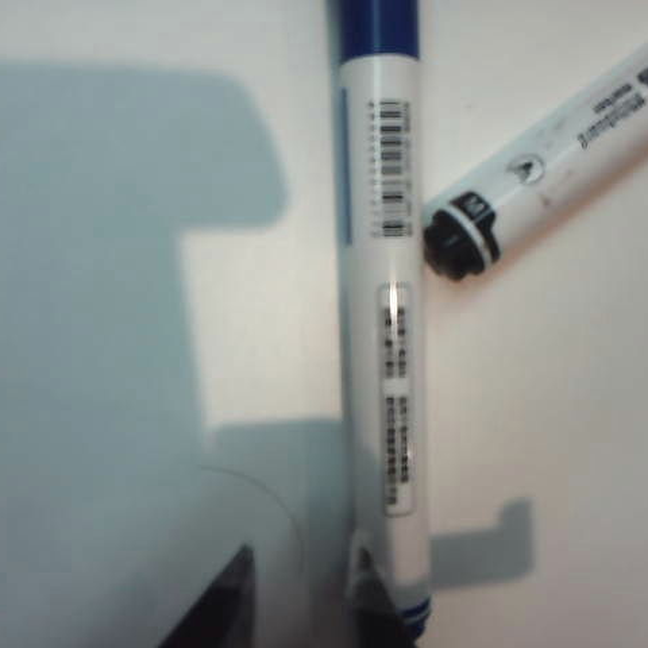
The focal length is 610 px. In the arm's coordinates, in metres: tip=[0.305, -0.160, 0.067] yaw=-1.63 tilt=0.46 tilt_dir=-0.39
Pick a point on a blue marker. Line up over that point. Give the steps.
Blue marker: at (380, 311)
Where the gripper would land: (293, 493)
Error right in the picture ≈ 0.016 m
Error up in the picture ≈ 0.039 m
Picture right, in the arm's axes = (cos(yaw), sin(yaw)) = (cos(-1.63), sin(-1.63)) = (-0.059, -0.998)
Picture up, in the arm's axes = (-sin(yaw), cos(yaw)) = (0.998, -0.059)
Move = error right × picture right + error up × picture up = 0.016 × (-0.059, -0.998) + 0.039 × (0.998, -0.059) = (0.038, -0.018) m
Target = tip + move = (0.305, -0.160) + (0.038, -0.018) = (0.343, -0.178) m
Distance to move = √(0.038² + (-0.018)²) = 0.042 m
Lined up already (within 0.02 m)? 0.042 ≥ 0.02, so no
